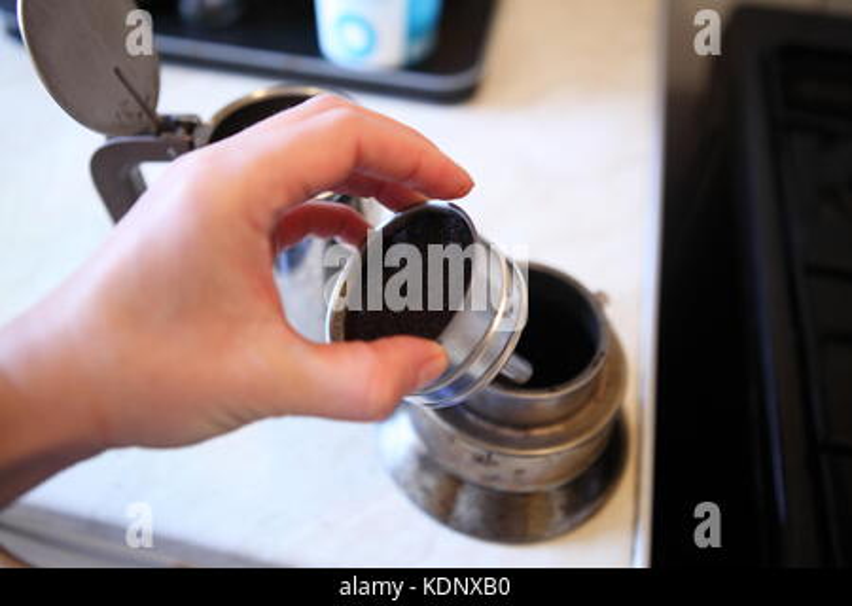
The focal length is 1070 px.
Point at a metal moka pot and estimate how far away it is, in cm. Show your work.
Pixel: (523, 428)
Endpoints: (443, 523), (610, 326)
Size in pixels = sqrt((610 - 443)^2 + (523 - 326)^2) = 258 px
Real size ≈ 8.2 cm
Depth = focal length * real size / size in pixels = 1070 * 8.2 / 258 = 34.0 cm
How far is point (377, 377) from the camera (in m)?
0.26
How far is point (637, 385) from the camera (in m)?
0.39
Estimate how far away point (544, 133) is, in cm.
47.4
